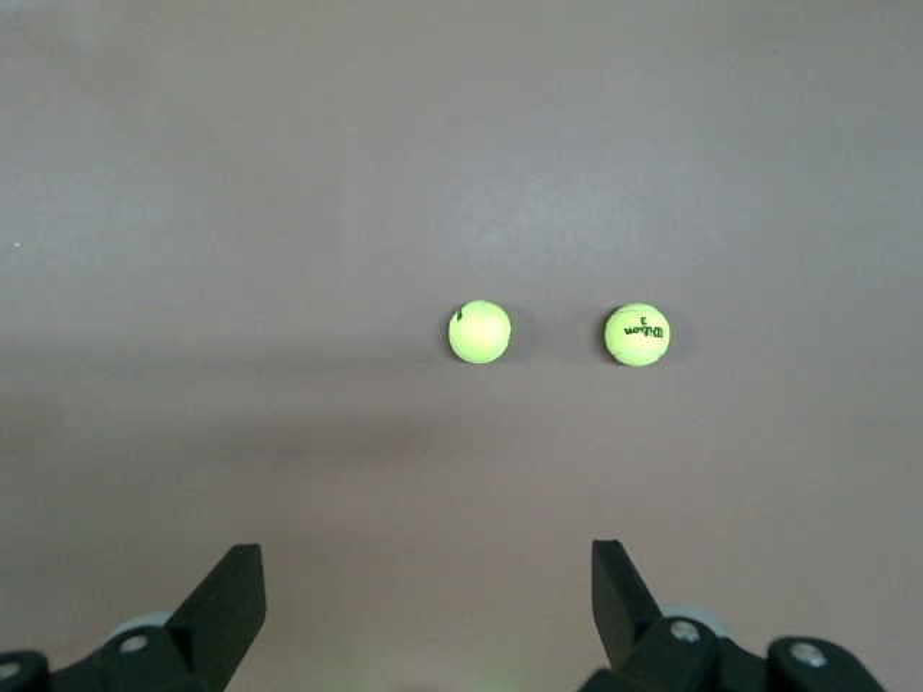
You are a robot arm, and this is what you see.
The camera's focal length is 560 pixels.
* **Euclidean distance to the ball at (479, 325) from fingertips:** 16.7 inches
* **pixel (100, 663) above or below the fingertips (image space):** below
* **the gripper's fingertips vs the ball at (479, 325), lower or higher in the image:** lower
